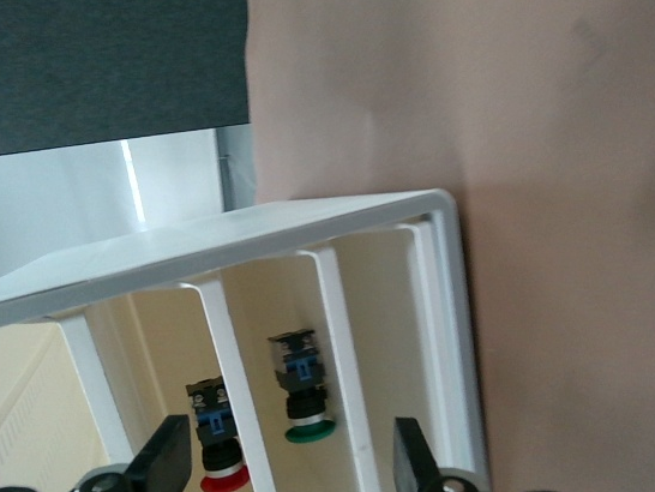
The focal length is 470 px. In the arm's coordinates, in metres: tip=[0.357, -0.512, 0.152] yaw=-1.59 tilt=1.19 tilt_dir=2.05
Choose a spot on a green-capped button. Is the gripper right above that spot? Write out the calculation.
Green-capped button: pixel (305, 393)
Where the gripper would land: (598, 330)
Gap right in the image ~ -0.125 m
Gap up in the image ~ -0.109 m
Image right, in the arm's axes = (cos(yaw), sin(yaw)) = (cos(-1.59), sin(-1.59)) = (-0.019, -1.000)
Image up, in the arm's axes = (-sin(yaw), cos(yaw)) = (1.000, -0.019)
Move = gap right * image right + gap up * image up = -0.125 * (-0.019, -1.000) + (-0.109) * (1.000, -0.019) = (-0.107, 0.127) m
New position = tip + move = (0.357, -0.512) + (-0.107, 0.127) = (0.250, -0.385) m
Distance to move = sqrt((-0.107)**2 + 0.127**2) = 0.166 m
Lined up (within 0.02 m)? 0.166 >= 0.02, so no
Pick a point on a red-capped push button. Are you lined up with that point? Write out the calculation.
Red-capped push button: pixel (217, 444)
Where the gripper would land: (598, 330)
Gap right in the image ~ -0.137 m
Gap up in the image ~ -0.144 m
Image right, in the arm's axes = (cos(yaw), sin(yaw)) = (cos(-1.59), sin(-1.59)) = (-0.019, -1.000)
Image up, in the arm's axes = (-sin(yaw), cos(yaw)) = (1.000, -0.019)
Move = gap right * image right + gap up * image up = -0.137 * (-0.019, -1.000) + (-0.144) * (1.000, -0.019) = (-0.141, 0.140) m
New position = tip + move = (0.357, -0.512) + (-0.141, 0.140) = (0.216, -0.372) m
Distance to move = sqrt((-0.141)**2 + 0.140**2) = 0.199 m
Lined up (within 0.02 m)? 0.199 >= 0.02, so no
